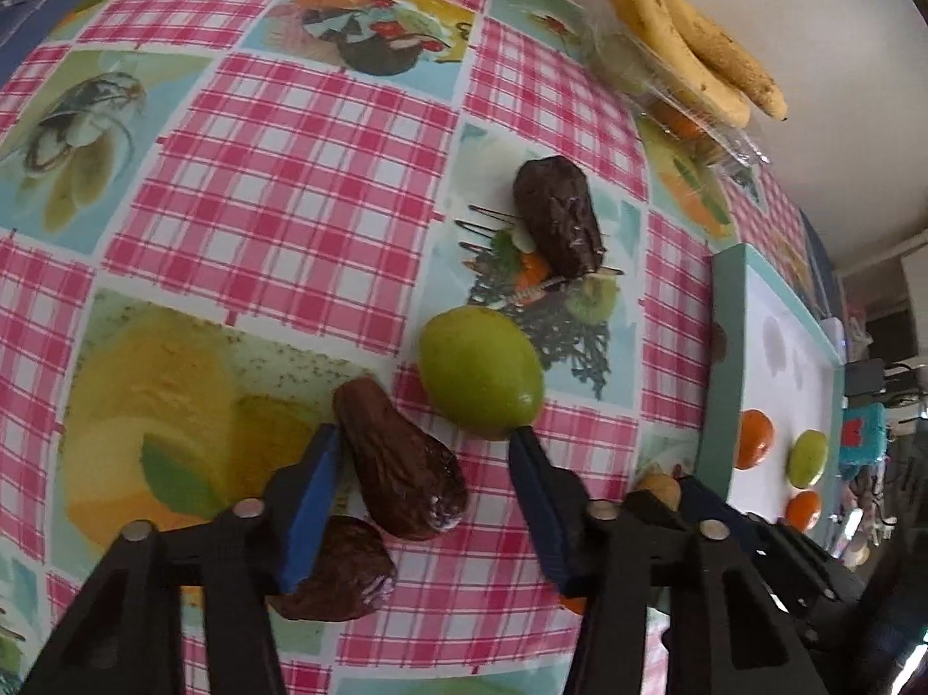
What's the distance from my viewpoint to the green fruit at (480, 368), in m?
0.115 m
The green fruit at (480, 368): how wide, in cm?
3.6 cm
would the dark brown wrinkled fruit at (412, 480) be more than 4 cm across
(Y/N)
N
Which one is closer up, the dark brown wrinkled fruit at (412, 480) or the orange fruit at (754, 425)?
The dark brown wrinkled fruit
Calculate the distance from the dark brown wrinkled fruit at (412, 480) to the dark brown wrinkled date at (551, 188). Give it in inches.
4.7 in
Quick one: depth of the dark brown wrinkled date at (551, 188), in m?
0.144 m
